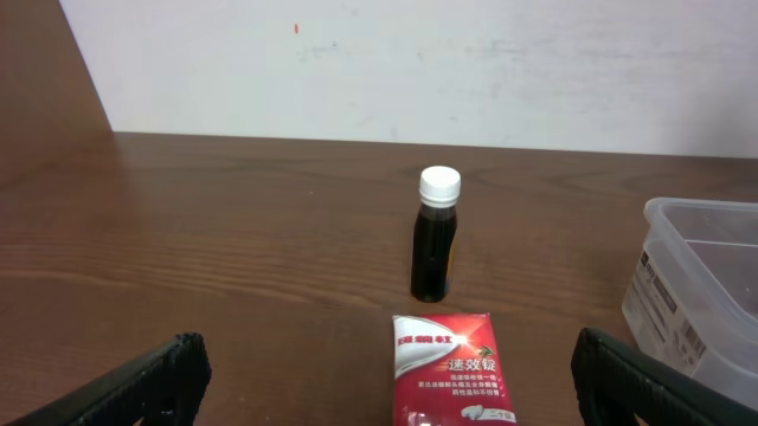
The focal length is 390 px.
From the wrist camera, does the white cap show up left or right of the gripper?
Right

From the wrist camera, does the container seen at (691,301) show up left or right of the gripper?
Right

From the wrist camera, does the red packet show up left or right of the gripper?
Right

Based on the wrist camera, what up or down move of the end effector aligns it with the red packet, in inches?
4.7 inches down

